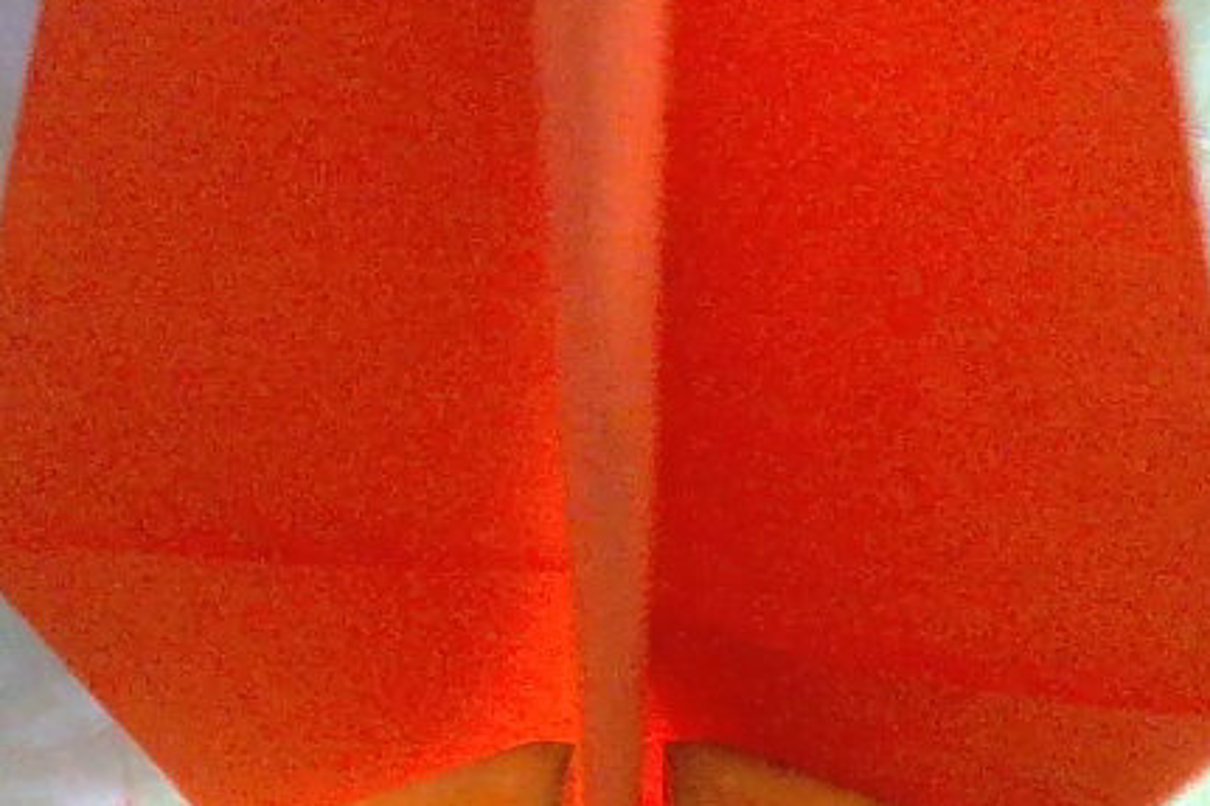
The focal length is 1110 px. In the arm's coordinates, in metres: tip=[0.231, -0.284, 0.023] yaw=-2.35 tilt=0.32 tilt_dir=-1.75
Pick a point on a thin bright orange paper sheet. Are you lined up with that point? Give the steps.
Thin bright orange paper sheet: at (708, 7)
Going straight down, the gripper lands at: (588, 654)
Error right in the picture ≈ 0.004 m
Error up in the picture ≈ 0.059 m
Picture right, in the arm's axes = (cos(yaw), sin(yaw)) = (cos(-2.35), sin(-2.35)) = (-0.703, -0.711)
Picture up, in the arm's axes = (-sin(yaw), cos(yaw)) = (0.711, -0.703)
Move = error right × picture right + error up × picture up = 0.004 × (-0.703, -0.711) + 0.059 × (0.711, -0.703) = (0.039, -0.044) m
New position = tip + move = (0.231, -0.284) + (0.039, -0.044) = (0.270, -0.328) m
Distance to move = √(0.039² + (-0.044)²) = 0.059 m
Lined up (within 0.02 m)? 0.059 ≥ 0.02, so no
